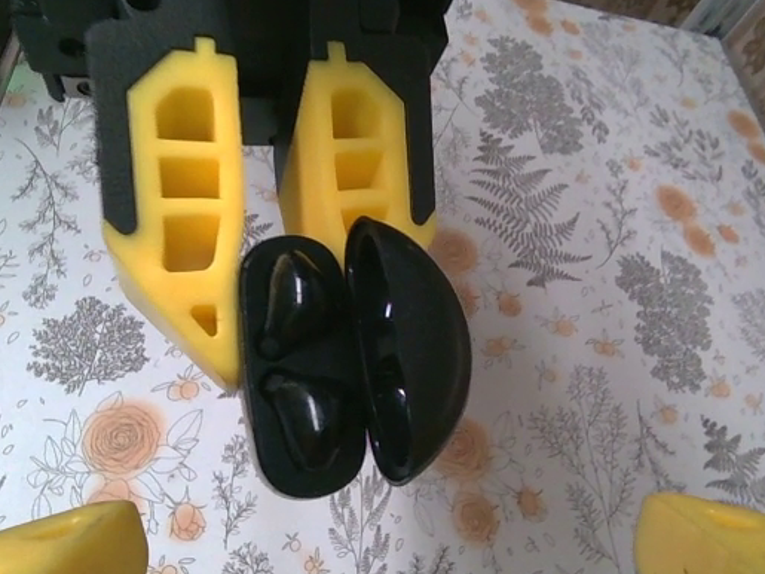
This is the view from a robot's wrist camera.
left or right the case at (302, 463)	left
